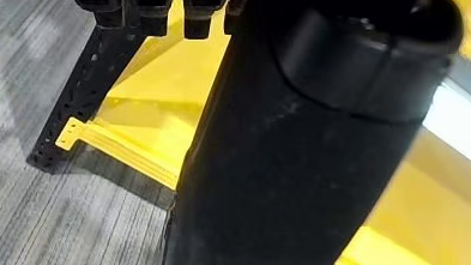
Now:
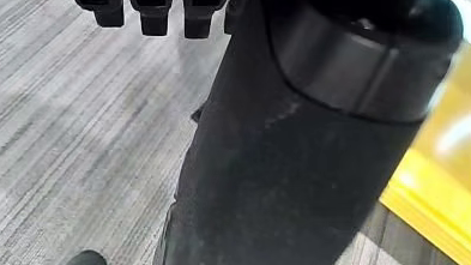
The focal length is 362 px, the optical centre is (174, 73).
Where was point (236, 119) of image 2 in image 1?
on the gripper
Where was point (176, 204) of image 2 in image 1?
on the gripper
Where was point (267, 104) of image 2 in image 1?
on the gripper
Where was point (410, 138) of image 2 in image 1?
on the gripper
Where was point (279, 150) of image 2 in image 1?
on the gripper
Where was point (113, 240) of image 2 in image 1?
out of view
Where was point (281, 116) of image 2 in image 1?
on the gripper
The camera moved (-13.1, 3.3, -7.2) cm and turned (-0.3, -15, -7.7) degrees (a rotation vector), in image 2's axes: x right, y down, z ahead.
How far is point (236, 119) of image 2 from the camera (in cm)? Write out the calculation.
In image 1: it moves with the camera, so can't triangulate
Depth ≈ 6.5 cm
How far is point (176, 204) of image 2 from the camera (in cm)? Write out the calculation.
In image 1: it moves with the camera, so can't triangulate
Depth ≈ 8.8 cm
